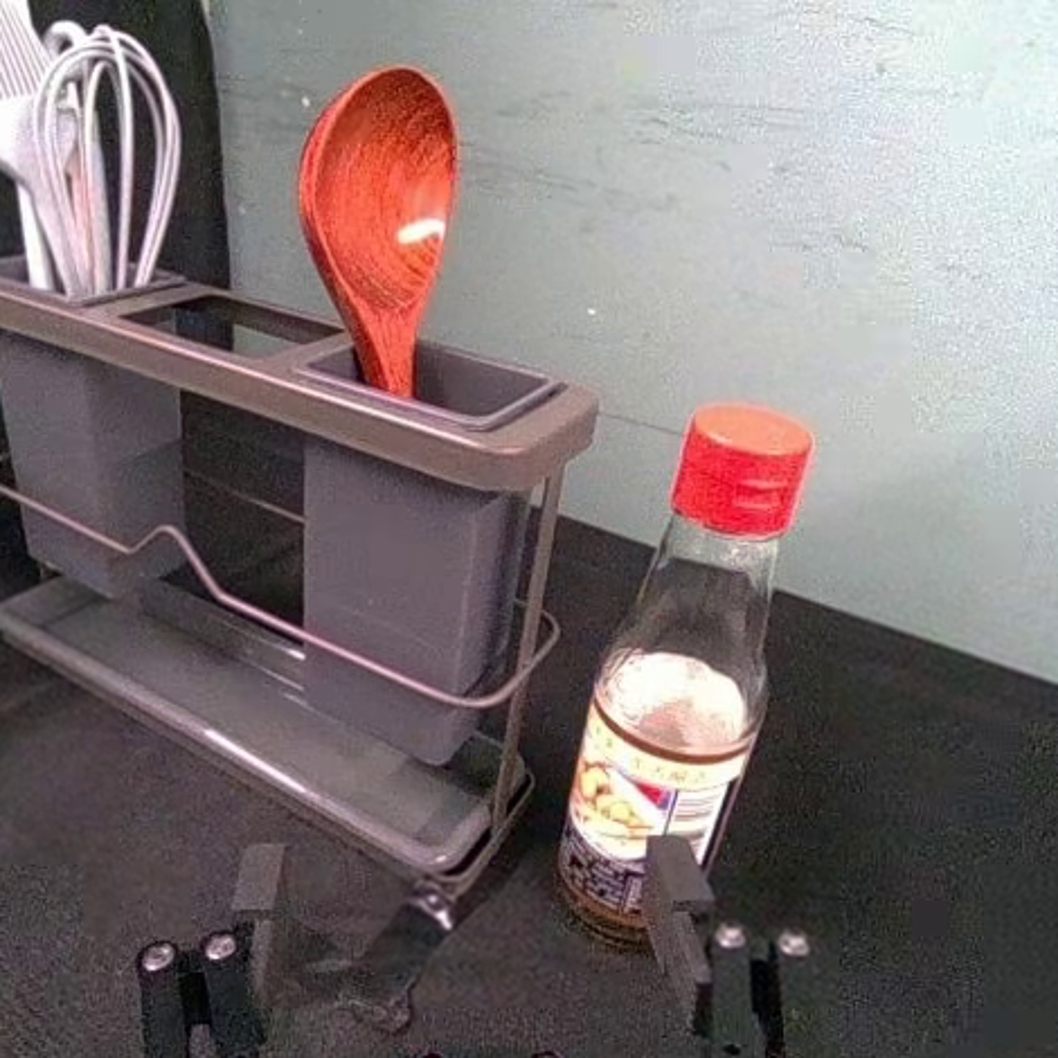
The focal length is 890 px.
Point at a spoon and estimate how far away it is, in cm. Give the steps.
Position in the image: (379, 156)
Edge pixels: (347, 326), (400, 68)
Apparent span = sqrt((400 - 347)^2 + (326 - 68)^2) = 263 px
Real span ≈ 7.1 cm
Distance = focal length * real span / apparent span = 890 * 7.1 / 263 = 24.0 cm
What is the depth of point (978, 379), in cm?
64.3
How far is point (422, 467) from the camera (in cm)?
22.7
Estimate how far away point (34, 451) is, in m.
0.339
